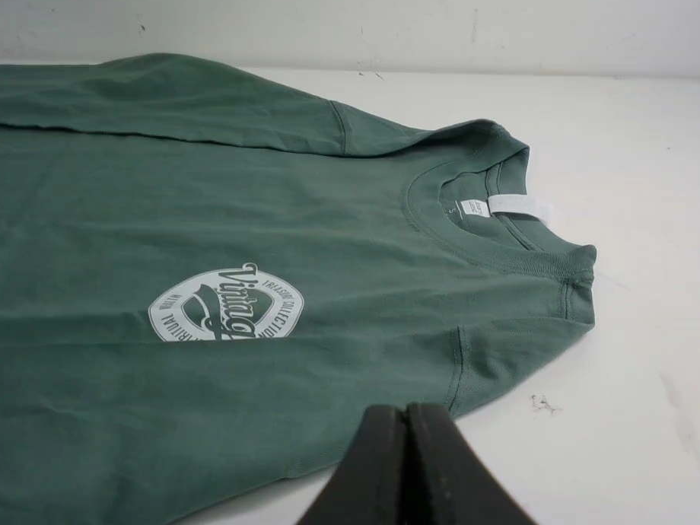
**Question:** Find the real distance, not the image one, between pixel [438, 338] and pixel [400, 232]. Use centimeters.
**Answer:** 10.6 centimeters

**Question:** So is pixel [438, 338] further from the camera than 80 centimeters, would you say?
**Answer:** no

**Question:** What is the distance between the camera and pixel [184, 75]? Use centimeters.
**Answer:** 58.2 centimeters

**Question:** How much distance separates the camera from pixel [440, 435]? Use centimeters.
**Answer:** 10.1 centimeters

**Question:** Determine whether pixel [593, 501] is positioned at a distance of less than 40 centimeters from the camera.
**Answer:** yes

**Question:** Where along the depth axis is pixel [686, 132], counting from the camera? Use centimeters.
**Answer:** 60.9 centimeters

